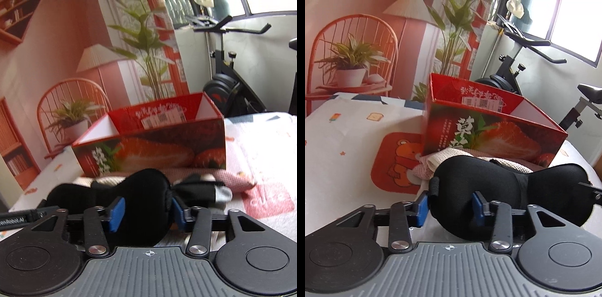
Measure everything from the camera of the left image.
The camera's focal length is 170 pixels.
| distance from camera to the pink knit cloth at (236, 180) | 0.276m |
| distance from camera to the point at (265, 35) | 0.765m |
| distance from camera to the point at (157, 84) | 1.003m |
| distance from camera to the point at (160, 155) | 0.323m |
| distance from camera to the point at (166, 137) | 0.304m |
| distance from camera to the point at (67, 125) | 0.915m |
